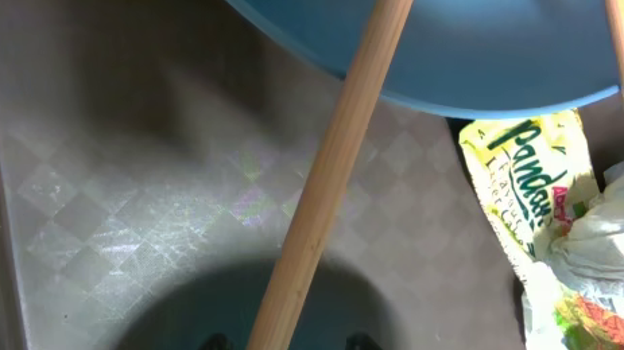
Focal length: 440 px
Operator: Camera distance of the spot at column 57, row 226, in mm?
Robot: Approximately 126 mm.
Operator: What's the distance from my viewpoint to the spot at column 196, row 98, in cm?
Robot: Roughly 13.1 cm.
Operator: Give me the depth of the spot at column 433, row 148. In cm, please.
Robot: Somewhere near 16.1 cm.
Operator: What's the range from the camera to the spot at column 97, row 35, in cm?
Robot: I'd estimate 11.9 cm.
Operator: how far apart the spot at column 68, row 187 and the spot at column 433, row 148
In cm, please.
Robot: Straight line: 12.2 cm.
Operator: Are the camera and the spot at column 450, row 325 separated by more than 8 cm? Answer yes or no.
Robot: Yes
